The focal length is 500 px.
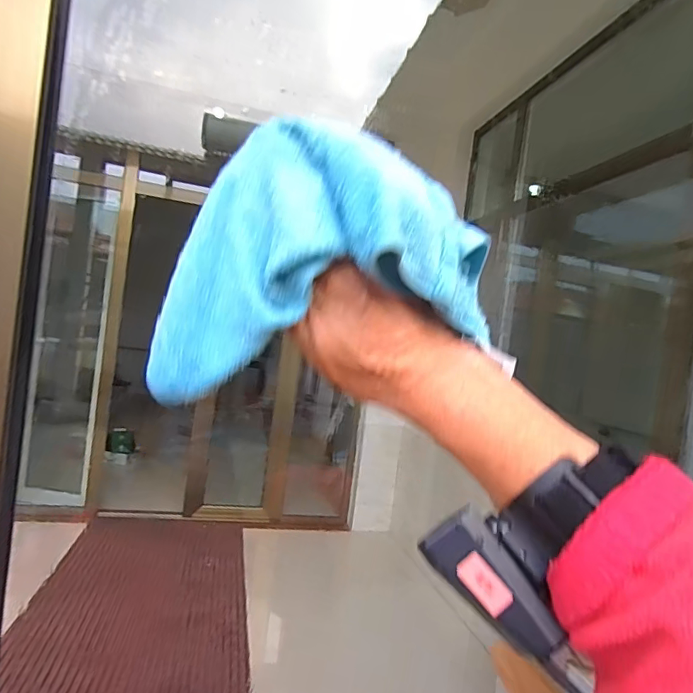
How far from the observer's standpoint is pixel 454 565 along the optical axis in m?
0.23

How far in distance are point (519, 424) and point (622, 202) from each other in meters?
2.63

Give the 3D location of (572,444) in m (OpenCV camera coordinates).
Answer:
(0.107, 0.046, 0.232)

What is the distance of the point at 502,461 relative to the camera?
0.767 ft

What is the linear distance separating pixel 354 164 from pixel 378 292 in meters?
0.07

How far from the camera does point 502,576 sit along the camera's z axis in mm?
225

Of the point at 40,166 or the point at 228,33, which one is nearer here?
the point at 40,166

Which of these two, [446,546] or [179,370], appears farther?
[179,370]

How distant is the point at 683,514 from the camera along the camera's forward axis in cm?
19.6

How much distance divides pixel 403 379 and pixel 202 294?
0.379ft

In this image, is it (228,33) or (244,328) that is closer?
(244,328)

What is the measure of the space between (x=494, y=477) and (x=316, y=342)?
0.371ft

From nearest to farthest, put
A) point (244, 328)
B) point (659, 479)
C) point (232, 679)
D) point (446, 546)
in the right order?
point (659, 479) < point (446, 546) < point (244, 328) < point (232, 679)

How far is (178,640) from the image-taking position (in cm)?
228.1

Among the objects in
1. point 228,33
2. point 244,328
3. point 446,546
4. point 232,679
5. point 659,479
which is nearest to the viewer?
point 659,479

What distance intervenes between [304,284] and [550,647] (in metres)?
0.20

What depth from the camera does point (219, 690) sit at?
195.8 cm

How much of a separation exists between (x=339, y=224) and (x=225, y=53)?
130 millimetres

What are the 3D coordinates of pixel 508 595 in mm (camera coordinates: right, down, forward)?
(73, 112, 220)

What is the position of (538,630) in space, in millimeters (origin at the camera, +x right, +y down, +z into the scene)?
(85, 126, 217)

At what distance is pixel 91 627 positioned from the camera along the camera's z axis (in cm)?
228.7

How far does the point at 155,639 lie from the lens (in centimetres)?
228.1

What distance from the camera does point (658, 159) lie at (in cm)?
215.0
